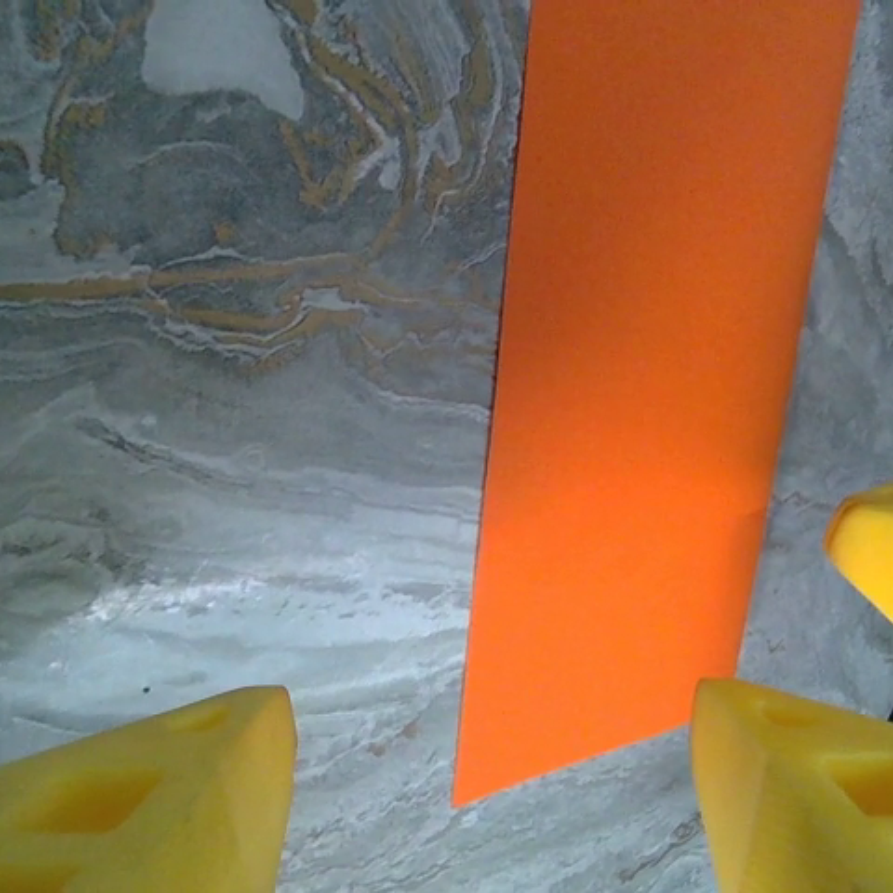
<question>right of the claw: the thin bright orange paper sheet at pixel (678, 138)?</question>
<answer>yes</answer>
<question>Question for the scene: gripper goes 2 inches ahead in its facing direction — is the thin bright orange paper sheet still beyond it?</question>
<answer>yes</answer>
